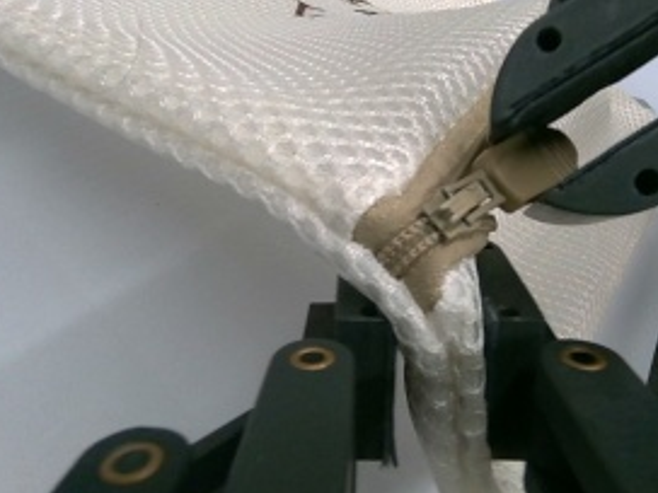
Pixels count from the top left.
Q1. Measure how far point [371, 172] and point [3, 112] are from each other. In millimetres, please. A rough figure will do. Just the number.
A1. 103

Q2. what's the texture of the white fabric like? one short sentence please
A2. it's a mesh with a honeycomb-like pattern of small bumps and holes.

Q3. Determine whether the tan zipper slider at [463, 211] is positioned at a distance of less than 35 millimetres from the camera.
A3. no

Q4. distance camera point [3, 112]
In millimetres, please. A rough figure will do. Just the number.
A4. 131

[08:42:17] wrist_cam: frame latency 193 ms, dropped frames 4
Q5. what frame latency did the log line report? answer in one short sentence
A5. the log reported a frame latency of 193 ms.

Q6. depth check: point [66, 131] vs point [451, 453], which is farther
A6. point [66, 131]

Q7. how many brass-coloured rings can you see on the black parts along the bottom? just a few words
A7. three brass-coloured rings

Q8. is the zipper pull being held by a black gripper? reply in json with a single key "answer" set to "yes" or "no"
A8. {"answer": "yes"}

